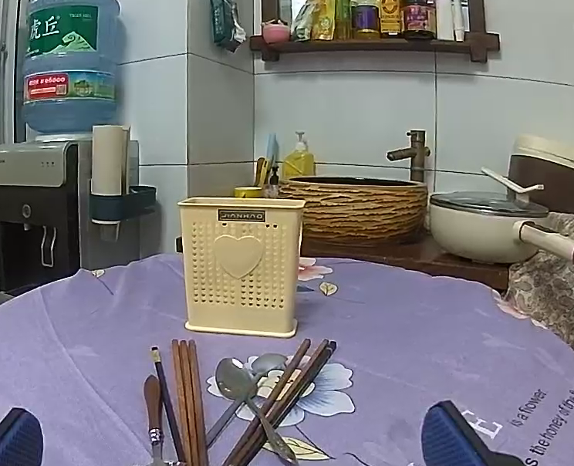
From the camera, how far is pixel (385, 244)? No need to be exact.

1.10 m

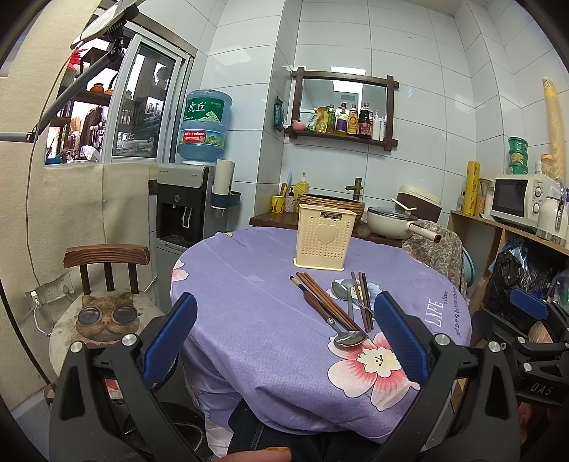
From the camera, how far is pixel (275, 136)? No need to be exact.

1.29 m

